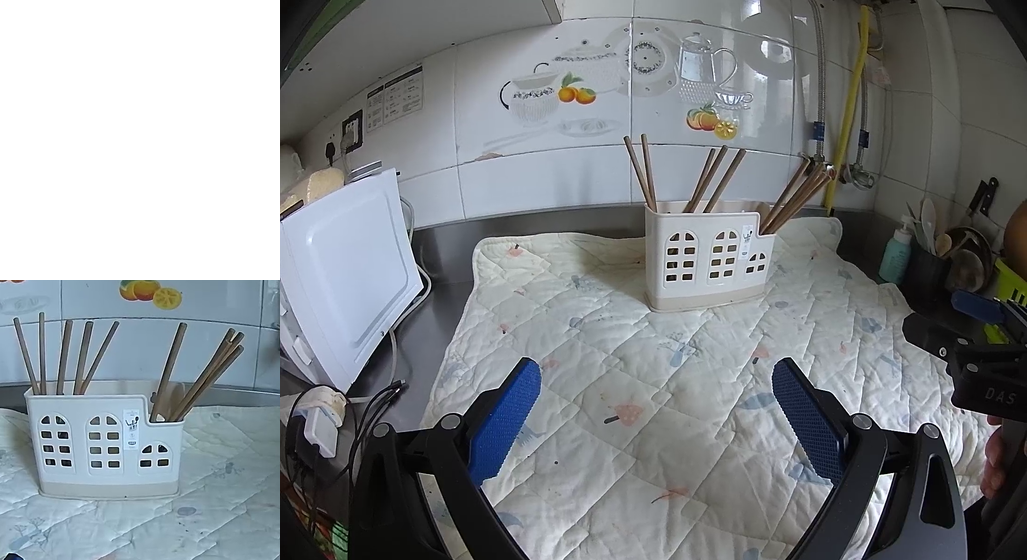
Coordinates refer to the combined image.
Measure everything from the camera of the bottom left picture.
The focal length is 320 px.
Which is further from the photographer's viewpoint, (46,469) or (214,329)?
(214,329)

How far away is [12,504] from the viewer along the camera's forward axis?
39.0 cm

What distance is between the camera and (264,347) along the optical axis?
0.500m

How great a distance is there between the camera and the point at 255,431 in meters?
0.512

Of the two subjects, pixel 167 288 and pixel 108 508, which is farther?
pixel 167 288

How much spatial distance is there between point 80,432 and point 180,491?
16.0 centimetres

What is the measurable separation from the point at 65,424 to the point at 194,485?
200 mm

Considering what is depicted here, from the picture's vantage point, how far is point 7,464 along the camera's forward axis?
48.7 centimetres

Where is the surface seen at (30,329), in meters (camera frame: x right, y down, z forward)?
(-0.192, -0.165, 0.521)

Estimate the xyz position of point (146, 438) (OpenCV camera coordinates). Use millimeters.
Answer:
(8, 22, 379)

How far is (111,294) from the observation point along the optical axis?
0.492m

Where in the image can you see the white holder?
(102, 447)

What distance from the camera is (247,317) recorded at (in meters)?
0.486

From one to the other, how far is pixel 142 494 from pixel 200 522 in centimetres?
8.6

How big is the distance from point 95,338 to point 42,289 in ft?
0.431

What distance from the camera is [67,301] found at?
0.500m

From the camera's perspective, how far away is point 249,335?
0.496 m

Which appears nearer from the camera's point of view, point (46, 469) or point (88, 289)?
point (46, 469)
